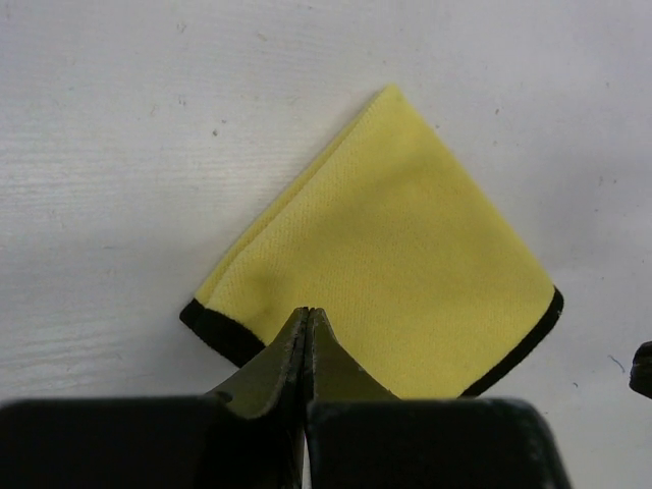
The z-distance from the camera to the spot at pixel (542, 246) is 25 centimetres.
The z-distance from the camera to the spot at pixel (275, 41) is 18 centimetres.
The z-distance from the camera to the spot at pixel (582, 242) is 27 centimetres.
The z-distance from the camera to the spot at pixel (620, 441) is 30 centimetres.
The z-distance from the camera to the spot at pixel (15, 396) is 15 centimetres.
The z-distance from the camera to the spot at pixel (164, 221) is 17 centimetres.
